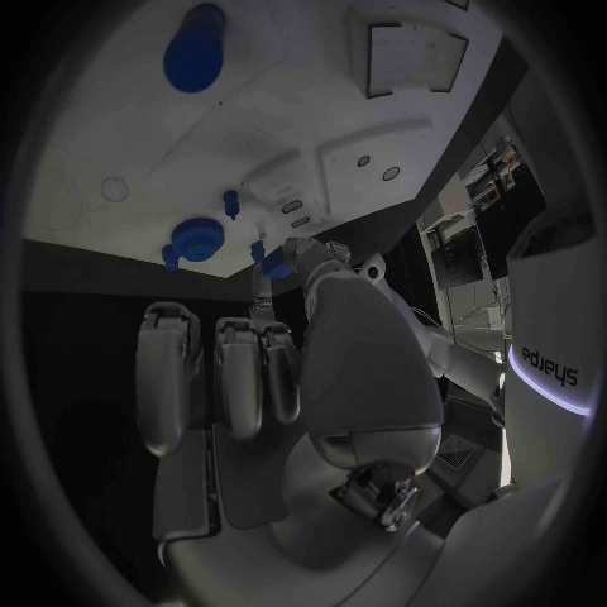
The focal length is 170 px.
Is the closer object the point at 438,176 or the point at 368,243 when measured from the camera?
the point at 438,176

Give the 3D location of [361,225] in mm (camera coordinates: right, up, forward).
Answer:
(123, 123, 311)

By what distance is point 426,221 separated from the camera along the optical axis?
1261mm

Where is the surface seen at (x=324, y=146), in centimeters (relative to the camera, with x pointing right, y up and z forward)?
(2.1, 10.6, 11.9)

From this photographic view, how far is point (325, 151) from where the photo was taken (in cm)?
12.0

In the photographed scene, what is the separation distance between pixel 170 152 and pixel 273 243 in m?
0.194

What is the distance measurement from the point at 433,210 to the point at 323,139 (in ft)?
5.397

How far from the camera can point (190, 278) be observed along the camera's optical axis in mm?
274

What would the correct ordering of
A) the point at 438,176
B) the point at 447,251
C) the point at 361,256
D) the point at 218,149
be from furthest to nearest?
the point at 447,251
the point at 361,256
the point at 438,176
the point at 218,149

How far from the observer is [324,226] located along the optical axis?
0.268 metres

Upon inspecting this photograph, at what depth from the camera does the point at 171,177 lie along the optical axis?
0.093m

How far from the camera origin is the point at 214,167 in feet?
0.347

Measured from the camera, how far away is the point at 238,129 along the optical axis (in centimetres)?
8.6

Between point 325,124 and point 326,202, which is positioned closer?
point 325,124

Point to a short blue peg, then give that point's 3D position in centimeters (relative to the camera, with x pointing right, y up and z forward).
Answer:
[232,201], at (-6.1, 7.4, 13.7)

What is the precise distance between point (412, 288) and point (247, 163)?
156.2 cm

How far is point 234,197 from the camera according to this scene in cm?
13.8

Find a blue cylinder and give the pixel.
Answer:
(196,47)
